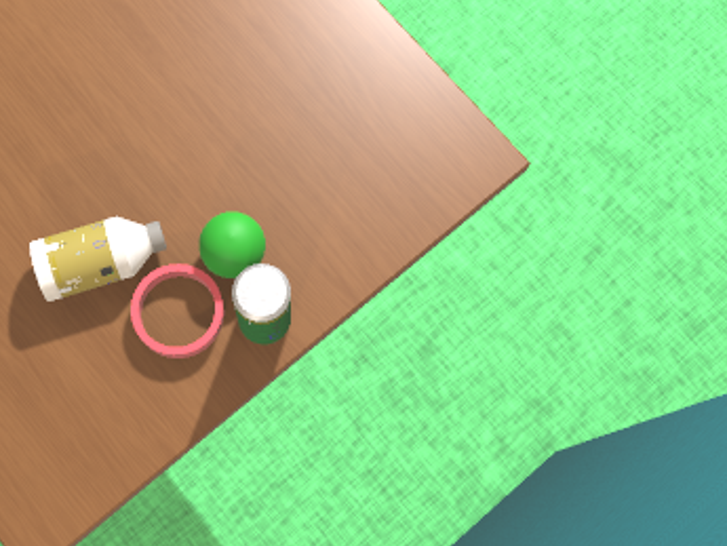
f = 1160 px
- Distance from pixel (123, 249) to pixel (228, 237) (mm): 103
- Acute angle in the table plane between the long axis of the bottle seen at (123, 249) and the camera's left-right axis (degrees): 18
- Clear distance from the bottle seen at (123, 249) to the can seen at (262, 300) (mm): 91
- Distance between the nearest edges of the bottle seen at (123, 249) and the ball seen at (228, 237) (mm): 33
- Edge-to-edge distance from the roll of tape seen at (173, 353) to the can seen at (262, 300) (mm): 15
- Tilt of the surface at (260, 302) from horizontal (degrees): 0
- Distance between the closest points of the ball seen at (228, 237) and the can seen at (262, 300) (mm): 16
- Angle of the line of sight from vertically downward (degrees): 13
